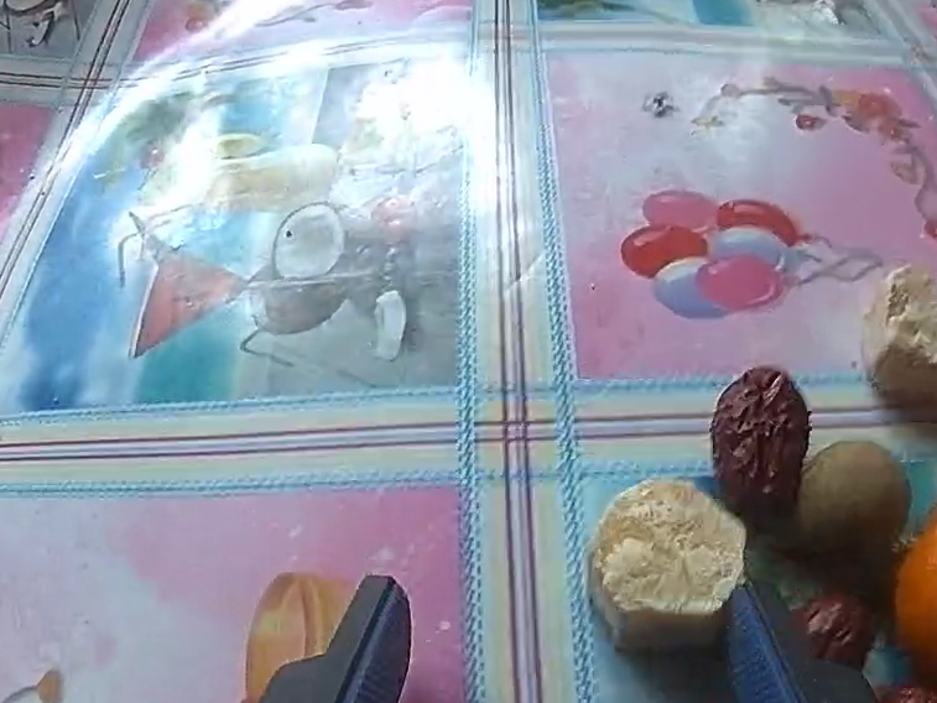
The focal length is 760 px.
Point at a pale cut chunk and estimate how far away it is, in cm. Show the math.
Pixel: (669, 563)
Endpoints: (667, 479), (667, 651)
Span in pixels = 651 - 479 = 172 px
Physical span ≈ 3.0 cm
Distance from the camera = focal length * physical span / span in pixels = 760 * 3.0 / 172 = 13.3 cm
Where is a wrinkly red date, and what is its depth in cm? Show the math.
Pixel: (761, 442)
Endpoints: (710, 436), (805, 457)
Span in pixels = sqrt((805 - 710)^2 + (457 - 436)^2) = 97 px
Physical span ≈ 1.9 cm
Distance from the camera = focal length * physical span / span in pixels = 760 * 1.9 / 97 = 14.9 cm
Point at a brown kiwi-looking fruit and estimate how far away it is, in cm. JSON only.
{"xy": [850, 498], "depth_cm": 12.9}
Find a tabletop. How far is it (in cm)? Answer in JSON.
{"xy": [105, 378], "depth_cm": 15.8}
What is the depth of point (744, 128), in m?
0.204
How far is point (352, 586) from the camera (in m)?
0.137
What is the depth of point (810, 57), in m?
0.227
